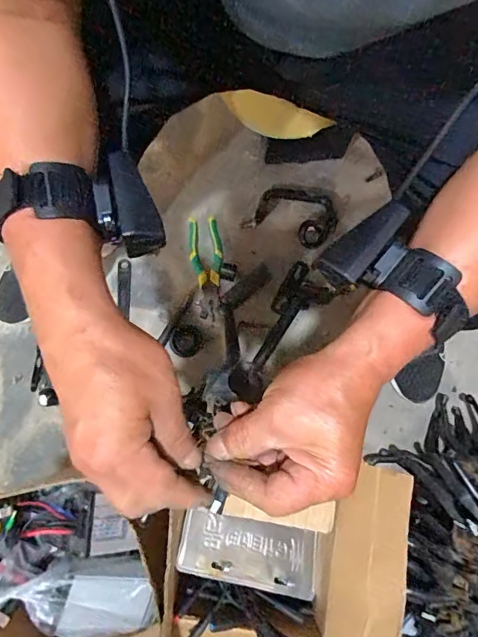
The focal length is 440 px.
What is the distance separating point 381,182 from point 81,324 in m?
0.739

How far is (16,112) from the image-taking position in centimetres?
27.1

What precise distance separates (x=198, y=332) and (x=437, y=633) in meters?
0.548

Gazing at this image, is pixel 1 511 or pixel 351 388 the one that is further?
pixel 1 511

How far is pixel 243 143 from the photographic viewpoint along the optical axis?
0.863 metres

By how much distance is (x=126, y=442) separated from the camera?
24.0 cm

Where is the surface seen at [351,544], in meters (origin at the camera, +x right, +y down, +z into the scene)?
(0.117, 0.235, 0.463)

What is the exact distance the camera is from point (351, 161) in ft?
2.828

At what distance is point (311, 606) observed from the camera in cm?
51.5

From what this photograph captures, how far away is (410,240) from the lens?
0.325m

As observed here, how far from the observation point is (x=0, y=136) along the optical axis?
27.3 cm

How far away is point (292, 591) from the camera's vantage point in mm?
501

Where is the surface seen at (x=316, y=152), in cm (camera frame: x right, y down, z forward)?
(15.0, -32.4, 86.9)

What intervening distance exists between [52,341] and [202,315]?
0.542m

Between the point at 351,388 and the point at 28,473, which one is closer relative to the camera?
the point at 351,388

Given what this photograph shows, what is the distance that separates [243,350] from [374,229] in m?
0.491

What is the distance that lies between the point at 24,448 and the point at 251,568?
0.469 meters

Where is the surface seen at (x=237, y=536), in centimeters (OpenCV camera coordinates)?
(-0.2, 23.4, 47.9)

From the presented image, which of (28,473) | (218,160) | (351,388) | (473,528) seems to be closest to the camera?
(351,388)

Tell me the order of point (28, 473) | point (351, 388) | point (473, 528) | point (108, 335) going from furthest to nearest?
point (28, 473) → point (473, 528) → point (351, 388) → point (108, 335)

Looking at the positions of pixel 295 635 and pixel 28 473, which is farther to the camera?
pixel 28 473

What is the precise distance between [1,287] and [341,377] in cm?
69.4

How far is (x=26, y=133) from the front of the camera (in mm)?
272
